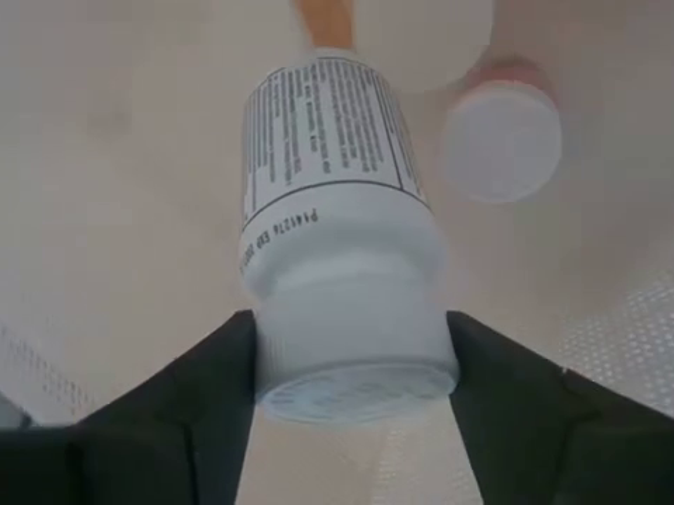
The white pill bottle at (341, 243) is at a depth of 8.7 centimeters.
The white pill bottle at (341, 243) measures 4.2 centimeters across.
Physically, the white pill bottle at (341, 243) is about 9.3 centimeters in length.
